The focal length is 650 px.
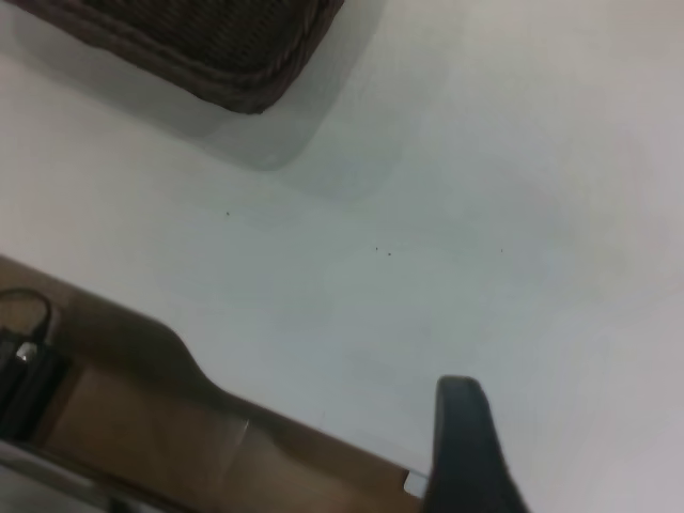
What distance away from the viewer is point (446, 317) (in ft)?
1.43

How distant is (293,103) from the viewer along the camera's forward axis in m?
0.48

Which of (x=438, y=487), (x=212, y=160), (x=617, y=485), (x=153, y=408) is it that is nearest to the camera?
(x=438, y=487)

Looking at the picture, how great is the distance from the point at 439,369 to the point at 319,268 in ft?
0.34

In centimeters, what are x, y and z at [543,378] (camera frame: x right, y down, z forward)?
(13.5, 7.6, 42.7)

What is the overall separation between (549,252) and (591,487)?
0.15 m

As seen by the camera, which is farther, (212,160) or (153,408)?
(153,408)

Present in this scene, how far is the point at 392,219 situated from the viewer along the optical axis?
17.91 inches

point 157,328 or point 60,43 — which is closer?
point 157,328

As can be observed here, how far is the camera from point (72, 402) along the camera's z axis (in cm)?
118.7

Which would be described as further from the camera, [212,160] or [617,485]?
[212,160]

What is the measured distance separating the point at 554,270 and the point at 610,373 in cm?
7.6

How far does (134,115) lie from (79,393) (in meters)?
0.86

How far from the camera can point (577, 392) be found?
42.5cm

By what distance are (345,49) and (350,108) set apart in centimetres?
4.9

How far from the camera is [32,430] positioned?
45.91 inches

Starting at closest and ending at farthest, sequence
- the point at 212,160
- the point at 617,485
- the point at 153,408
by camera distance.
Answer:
the point at 617,485 → the point at 212,160 → the point at 153,408

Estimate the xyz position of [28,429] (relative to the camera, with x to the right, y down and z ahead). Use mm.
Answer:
(-547, 297, 1166)

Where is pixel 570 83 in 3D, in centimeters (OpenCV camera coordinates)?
(17.5, -13.4, 49.2)

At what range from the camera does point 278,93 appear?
390 millimetres

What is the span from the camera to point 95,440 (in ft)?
3.83

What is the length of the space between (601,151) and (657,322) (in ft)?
0.42

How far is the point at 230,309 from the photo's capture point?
1.417ft
